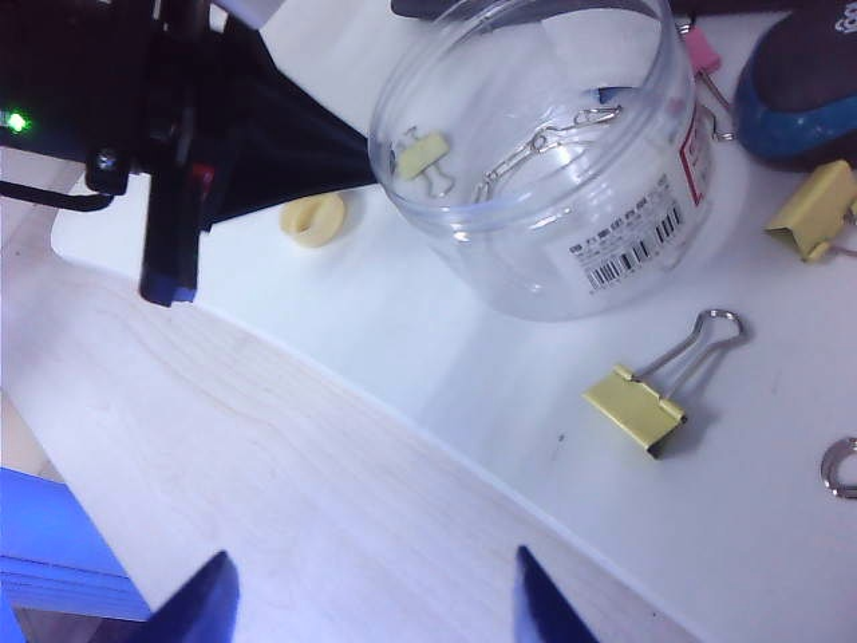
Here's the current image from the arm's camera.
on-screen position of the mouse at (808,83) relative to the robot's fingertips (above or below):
above
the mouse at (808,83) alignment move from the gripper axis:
0.11 m right and 0.05 m up
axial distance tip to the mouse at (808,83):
0.12 m
